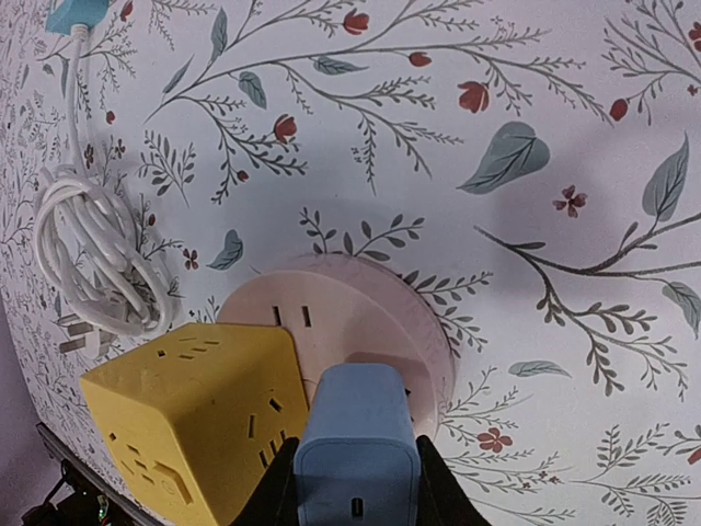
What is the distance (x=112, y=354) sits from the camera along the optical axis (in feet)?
0.83

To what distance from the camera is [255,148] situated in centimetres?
15.7

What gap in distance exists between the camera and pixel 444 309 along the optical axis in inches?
5.45

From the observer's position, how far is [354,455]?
7.1 centimetres

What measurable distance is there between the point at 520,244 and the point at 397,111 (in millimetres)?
66

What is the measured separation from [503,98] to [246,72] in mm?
111

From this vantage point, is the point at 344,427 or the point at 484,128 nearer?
the point at 344,427

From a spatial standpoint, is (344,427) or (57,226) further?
(57,226)

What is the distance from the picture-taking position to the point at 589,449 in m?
0.12

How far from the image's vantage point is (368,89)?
5.20 inches

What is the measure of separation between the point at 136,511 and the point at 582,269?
0.52 metres

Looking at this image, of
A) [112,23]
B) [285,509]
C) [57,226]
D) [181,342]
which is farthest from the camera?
[57,226]

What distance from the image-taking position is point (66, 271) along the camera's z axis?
0.561ft

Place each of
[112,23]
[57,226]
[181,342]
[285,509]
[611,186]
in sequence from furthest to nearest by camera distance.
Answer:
[57,226] > [112,23] > [181,342] > [611,186] > [285,509]

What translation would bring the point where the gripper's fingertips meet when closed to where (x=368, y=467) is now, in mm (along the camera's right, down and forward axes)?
(2, -9, -22)

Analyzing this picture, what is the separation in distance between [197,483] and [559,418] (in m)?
0.13

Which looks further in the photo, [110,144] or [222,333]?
[110,144]

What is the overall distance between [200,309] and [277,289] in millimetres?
84

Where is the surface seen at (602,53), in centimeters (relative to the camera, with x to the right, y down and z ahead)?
(8.6, -7.2, 9.5)

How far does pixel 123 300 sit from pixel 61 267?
0.144 ft

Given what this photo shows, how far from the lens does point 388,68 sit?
0.13m

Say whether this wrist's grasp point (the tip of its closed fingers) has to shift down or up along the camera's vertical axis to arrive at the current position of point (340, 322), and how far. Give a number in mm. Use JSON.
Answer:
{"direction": "up", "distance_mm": 33}

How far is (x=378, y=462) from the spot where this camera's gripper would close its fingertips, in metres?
0.03

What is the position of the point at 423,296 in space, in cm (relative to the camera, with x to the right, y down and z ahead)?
(2.7, 1.4, 14.1)

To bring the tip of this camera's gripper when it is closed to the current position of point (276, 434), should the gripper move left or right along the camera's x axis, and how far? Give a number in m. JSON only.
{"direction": "left", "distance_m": 0.027}

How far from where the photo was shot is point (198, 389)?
3.63 inches

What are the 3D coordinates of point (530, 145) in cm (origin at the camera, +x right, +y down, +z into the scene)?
(6.1, -3.9, 11.4)
